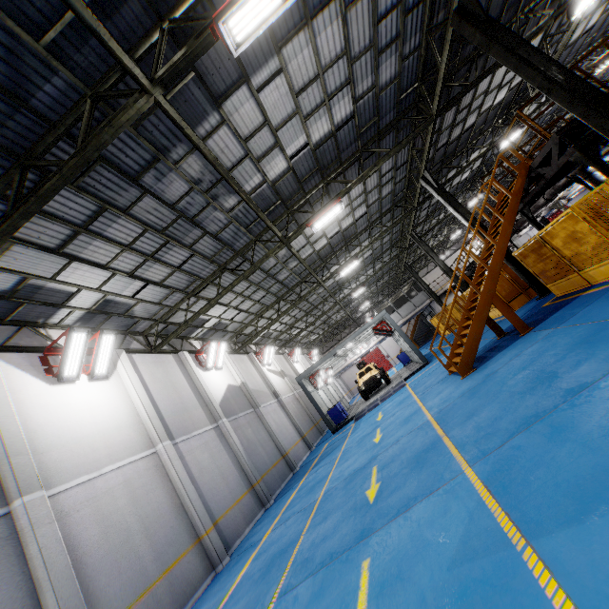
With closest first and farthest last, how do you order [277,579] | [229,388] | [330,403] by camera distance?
[277,579] → [229,388] → [330,403]

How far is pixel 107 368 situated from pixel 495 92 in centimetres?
2177

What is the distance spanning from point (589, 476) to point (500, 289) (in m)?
14.9

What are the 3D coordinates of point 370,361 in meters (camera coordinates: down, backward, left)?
(8.87, -47.72, -10.36)

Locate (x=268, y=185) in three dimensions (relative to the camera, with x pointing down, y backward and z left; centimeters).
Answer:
(-430, -1097, 129)

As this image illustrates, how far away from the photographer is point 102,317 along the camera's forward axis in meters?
11.3

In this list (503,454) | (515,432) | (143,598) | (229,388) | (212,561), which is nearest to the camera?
(503,454)

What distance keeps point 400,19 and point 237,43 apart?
6304mm

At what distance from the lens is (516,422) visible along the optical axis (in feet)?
16.1

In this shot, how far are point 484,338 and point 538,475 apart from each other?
12115 millimetres

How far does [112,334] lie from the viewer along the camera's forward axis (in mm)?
10281

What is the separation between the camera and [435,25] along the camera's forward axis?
9.00 metres

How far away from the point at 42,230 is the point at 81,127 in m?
3.18

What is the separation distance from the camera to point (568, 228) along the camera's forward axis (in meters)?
8.89

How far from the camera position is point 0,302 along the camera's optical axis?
8.25m

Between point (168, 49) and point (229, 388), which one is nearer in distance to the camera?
point (168, 49)

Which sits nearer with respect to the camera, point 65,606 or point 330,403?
point 65,606

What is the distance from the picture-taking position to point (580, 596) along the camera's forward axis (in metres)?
2.10

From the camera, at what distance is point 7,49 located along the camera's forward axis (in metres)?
4.79

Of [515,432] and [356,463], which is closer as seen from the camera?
[515,432]

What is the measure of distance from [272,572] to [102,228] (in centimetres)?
922

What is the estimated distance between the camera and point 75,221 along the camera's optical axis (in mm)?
7707

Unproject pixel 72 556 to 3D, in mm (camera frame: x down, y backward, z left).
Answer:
(5392, -6523, 4964)
